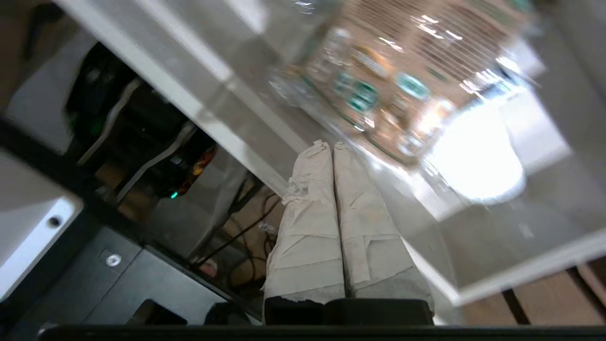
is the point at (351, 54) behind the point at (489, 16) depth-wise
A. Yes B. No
A. Yes
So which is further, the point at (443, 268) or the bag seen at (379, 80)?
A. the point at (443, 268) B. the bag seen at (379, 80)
A. the point at (443, 268)
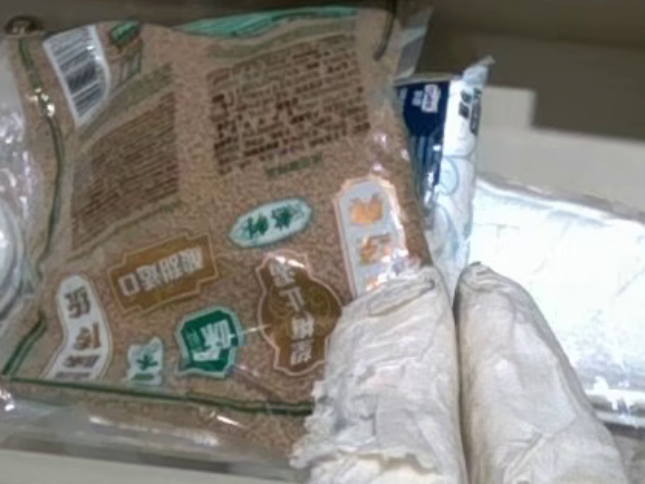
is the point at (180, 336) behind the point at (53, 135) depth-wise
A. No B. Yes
A. No
